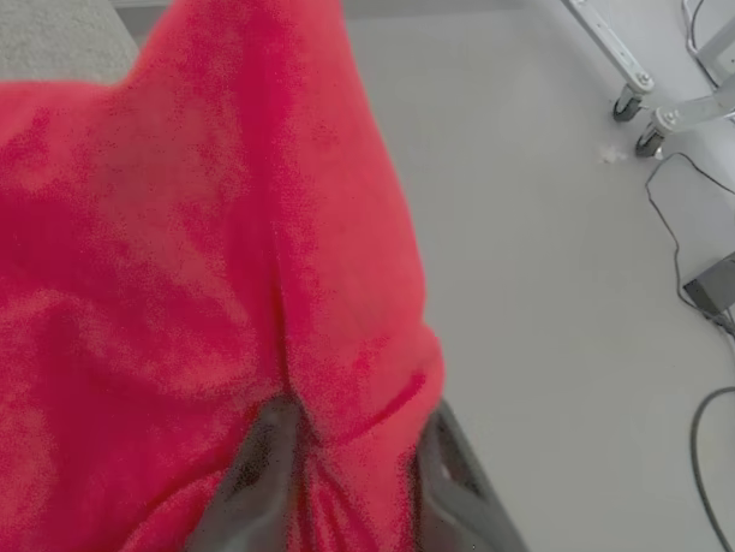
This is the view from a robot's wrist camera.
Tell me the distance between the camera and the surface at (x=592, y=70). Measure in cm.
Roughly 100.2 centimeters.
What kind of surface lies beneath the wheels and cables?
A smooth grey floor
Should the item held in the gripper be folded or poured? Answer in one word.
Folded
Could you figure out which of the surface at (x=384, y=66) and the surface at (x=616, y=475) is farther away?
The surface at (x=384, y=66).
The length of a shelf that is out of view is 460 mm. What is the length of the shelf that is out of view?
The shelf is 460 mm long.
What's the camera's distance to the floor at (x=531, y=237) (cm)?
Roughly 78.2 centimeters.
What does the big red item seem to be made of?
It seems to be made of soft, plush fabric.
